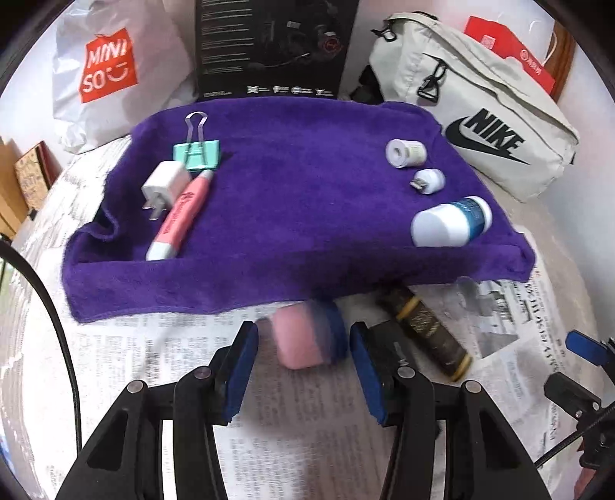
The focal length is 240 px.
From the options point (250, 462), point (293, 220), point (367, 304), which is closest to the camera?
point (250, 462)

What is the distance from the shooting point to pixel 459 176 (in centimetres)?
19.6

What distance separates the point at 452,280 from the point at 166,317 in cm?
19.3

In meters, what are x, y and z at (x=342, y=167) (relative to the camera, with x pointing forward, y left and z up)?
(0.199, -0.035, 0.091)

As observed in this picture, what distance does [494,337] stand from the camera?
13.6 centimetres

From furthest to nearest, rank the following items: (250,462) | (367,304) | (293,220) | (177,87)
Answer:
(177,87), (293,220), (367,304), (250,462)

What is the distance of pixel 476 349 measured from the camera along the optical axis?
13.0 cm

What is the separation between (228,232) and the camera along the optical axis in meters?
0.151

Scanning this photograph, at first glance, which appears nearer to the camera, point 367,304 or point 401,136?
point 367,304

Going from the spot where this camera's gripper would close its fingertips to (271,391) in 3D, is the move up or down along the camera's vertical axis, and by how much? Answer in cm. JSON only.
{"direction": "down", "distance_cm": 3.0}

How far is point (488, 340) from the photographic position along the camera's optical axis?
0.134m

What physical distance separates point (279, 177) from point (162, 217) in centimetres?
9.9

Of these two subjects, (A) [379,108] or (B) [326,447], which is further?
(A) [379,108]

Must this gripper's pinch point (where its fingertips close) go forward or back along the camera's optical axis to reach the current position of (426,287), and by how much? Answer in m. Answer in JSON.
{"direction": "forward", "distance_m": 0.021}

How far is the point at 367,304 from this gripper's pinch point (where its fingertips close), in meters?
0.042

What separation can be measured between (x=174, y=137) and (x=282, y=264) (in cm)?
20.1

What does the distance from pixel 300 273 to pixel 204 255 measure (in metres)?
0.070

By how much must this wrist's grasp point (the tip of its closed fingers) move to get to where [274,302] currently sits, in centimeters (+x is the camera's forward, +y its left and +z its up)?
(0.4, 1.7, 1.4)

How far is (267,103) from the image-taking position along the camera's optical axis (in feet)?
0.675

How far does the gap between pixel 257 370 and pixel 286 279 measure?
0.169ft

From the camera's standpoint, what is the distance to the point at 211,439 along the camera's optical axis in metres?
0.051

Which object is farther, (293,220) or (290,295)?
(293,220)

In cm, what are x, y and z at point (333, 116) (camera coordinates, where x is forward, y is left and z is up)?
(22.3, -3.3, 16.8)

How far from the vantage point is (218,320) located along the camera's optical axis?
12.7cm

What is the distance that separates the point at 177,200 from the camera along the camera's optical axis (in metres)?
0.147

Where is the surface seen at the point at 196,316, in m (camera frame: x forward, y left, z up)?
(0.126, 0.063, -0.029)

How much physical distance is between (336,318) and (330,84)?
1.091 ft
